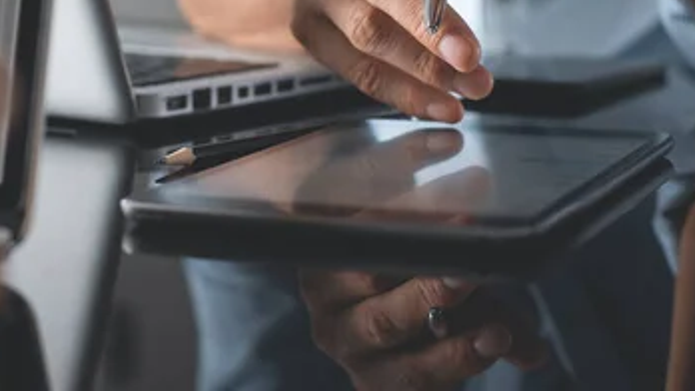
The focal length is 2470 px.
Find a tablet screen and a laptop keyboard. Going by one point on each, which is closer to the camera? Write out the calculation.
Tablet screen: pixel (418, 174), depth ~ 109.3 cm
Laptop keyboard: pixel (182, 68), depth ~ 139.9 cm
Comparison: 109.3 < 139.9
Closer: tablet screen
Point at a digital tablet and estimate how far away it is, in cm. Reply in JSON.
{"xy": [404, 198], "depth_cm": 103.8}
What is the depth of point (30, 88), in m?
1.004
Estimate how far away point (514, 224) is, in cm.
99.4
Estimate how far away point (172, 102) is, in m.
1.307
